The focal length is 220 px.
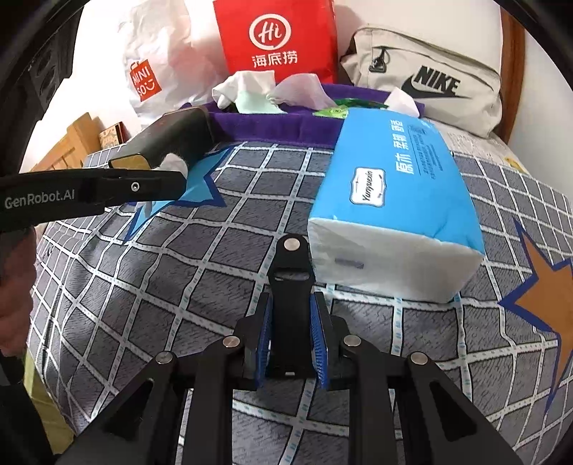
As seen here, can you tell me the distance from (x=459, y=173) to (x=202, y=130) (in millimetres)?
270

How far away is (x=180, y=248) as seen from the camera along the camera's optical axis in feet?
0.510

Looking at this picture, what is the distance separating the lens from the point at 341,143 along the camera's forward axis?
12.9cm

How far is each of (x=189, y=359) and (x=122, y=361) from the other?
0.097m

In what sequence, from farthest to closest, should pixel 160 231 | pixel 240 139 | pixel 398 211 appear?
1. pixel 240 139
2. pixel 160 231
3. pixel 398 211

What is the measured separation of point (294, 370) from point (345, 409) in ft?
0.112

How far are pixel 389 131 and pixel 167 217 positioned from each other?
0.199 meters

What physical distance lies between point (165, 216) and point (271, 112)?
0.204 meters

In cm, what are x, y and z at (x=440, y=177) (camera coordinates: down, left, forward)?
(-3.6, -8.1, 9.5)

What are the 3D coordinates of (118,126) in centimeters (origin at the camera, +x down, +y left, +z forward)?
(-45.8, 67.1, 56.8)

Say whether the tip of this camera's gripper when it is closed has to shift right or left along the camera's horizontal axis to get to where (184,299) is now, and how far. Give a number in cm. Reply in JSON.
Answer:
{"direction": "left", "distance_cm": 7.0}

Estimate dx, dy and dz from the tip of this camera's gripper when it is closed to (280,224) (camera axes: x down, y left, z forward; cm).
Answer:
(-5.0, 0.9, 3.6)

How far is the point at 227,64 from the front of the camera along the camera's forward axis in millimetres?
352

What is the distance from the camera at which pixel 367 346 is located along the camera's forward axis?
72 mm

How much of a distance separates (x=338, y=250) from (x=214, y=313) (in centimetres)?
8.1

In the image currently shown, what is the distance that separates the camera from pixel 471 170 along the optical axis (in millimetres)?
182

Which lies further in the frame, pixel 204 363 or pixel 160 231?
pixel 160 231

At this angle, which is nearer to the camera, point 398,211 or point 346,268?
point 398,211

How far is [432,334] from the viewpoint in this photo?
0.320ft

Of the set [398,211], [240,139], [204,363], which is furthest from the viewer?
[240,139]

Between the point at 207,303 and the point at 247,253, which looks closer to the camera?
the point at 207,303

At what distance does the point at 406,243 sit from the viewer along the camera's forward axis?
3.27 inches

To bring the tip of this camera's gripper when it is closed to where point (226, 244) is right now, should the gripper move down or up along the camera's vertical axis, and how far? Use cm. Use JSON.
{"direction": "up", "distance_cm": 3.5}

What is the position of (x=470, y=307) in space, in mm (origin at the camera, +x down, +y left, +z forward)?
(40, -111, 99)

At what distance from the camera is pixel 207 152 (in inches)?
10.07

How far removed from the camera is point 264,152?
233mm

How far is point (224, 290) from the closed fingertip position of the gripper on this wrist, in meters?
0.043
